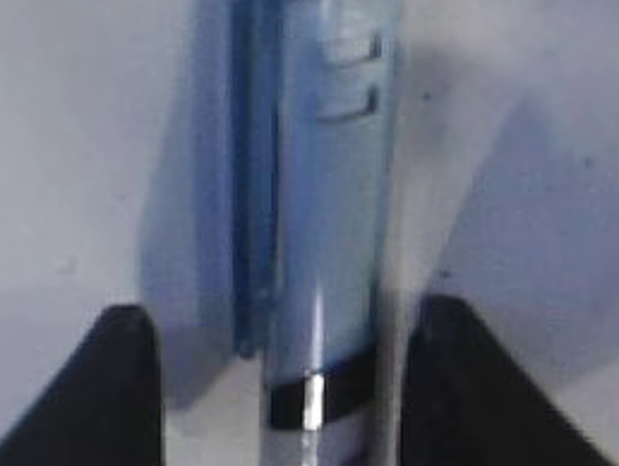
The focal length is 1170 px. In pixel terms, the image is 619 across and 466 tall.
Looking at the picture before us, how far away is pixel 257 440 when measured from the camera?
0.131 metres

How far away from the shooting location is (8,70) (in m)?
0.117

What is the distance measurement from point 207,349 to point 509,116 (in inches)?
1.62

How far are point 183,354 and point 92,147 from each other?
0.081 ft

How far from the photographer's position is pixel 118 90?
4.56 inches

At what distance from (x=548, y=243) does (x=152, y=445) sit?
4.2 cm

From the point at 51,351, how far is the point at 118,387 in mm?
34

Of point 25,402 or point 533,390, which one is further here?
point 25,402

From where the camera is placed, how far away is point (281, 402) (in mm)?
118

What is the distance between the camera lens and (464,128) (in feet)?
0.365

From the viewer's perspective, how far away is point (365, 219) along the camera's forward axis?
0.109 m

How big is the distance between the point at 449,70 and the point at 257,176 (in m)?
0.021

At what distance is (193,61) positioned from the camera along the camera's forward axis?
0.113 m

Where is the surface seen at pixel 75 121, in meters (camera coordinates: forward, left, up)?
(0.118, 0.024, 0.011)

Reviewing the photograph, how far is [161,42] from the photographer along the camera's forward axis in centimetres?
11.3

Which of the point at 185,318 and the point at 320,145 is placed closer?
the point at 320,145

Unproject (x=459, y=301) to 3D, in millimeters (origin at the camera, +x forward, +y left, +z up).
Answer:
(117, -15, -7)

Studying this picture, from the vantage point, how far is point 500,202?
0.114 m

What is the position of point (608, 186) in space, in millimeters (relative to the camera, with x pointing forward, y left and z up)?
(111, -28, 4)
